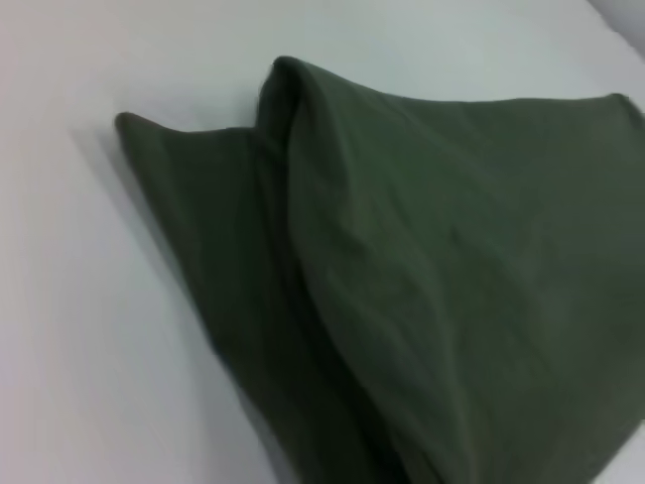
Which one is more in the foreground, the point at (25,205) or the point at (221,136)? The point at (25,205).
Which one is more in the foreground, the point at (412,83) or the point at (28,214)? The point at (28,214).
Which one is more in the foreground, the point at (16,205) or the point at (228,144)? The point at (16,205).
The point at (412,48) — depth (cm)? ~48.9 cm.
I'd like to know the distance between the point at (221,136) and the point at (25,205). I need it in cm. ~10.3 cm.
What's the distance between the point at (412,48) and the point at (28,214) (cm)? ~34.8 cm.
